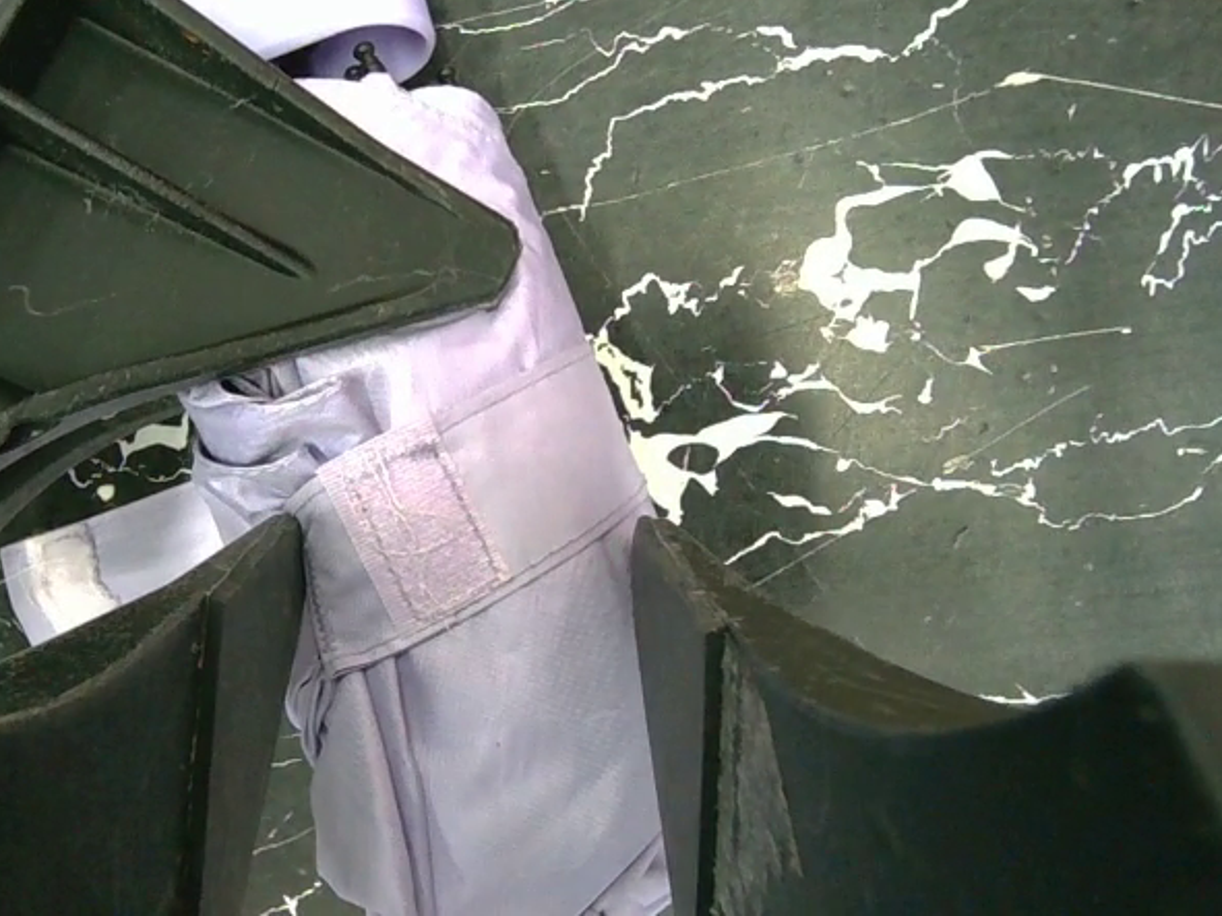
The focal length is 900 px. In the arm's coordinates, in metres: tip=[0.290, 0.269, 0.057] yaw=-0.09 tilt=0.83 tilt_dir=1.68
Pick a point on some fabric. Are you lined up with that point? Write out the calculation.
Fabric: at (429, 439)
Where the gripper would land, going straight down: (465, 534)
Gap right in the image ≈ -0.005 m
Gap up in the image ≈ 0.017 m
Image right, in the arm's axes = (cos(yaw), sin(yaw)) = (cos(-0.09), sin(-0.09)) = (0.996, -0.090)
Image up, in the arm's axes = (-sin(yaw), cos(yaw)) = (0.090, 0.996)
Move = gap right × image right + gap up × image up = -0.005 × (0.996, -0.090) + 0.017 × (0.090, 0.996) = (-0.003, 0.017) m
New position = tip + move = (0.290, 0.269) + (-0.003, 0.017) = (0.287, 0.286) m
Distance to move = √((-0.003)² + 0.017²) = 0.017 m
Lined up (within 0.02 m)? 0.017 < 0.02, so yes
